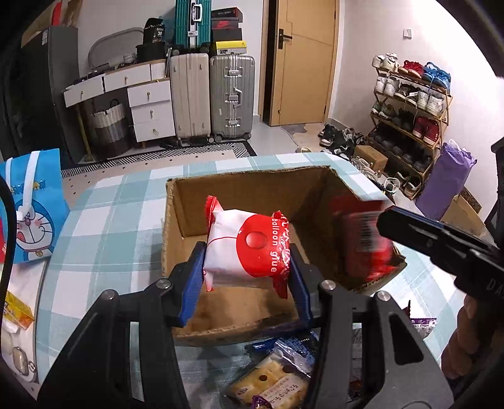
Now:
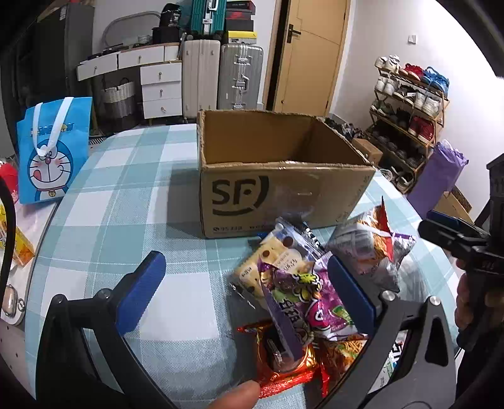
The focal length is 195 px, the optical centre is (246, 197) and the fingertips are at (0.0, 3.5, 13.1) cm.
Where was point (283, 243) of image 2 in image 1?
[282, 369]
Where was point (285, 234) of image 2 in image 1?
[285, 363]
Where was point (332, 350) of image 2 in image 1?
out of view
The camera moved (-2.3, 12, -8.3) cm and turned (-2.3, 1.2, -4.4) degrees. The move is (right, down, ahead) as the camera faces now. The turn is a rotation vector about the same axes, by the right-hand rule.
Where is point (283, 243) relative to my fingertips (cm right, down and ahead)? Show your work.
Match in image 1: (282, 369)
Lens distortion: too large to triangulate
Estimated depth ~ 23.2 cm
Right of the camera = (x - centre x) * depth / focal length = (283 - 246) * 23.2 / 195 = 4.4 cm
Down from the camera = (y - centre y) * depth / focal length = (243 - 197) * 23.2 / 195 = 5.5 cm
Offset = (right, down, depth) - fingertips = (4.4, 5.5, 23.2) - (0.0, 3.5, 13.1) = (4.4, 2.0, 10.1) cm
Would the fingertips close on that exact spot? no
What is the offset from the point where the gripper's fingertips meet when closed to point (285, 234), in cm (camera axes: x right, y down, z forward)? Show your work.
Match in image 1: (285, 363)
Lens distortion: too large to triangulate
Estimated depth ~ 23.6 cm
Right of the camera ~ 4.9 cm
Down from the camera ~ 4.6 cm
Offset = (right, down, depth) - fingertips = (4.9, 4.6, 23.6) - (0.0, 3.5, 13.1) = (4.9, 1.1, 10.5) cm
Would the fingertips close on that exact spot? no
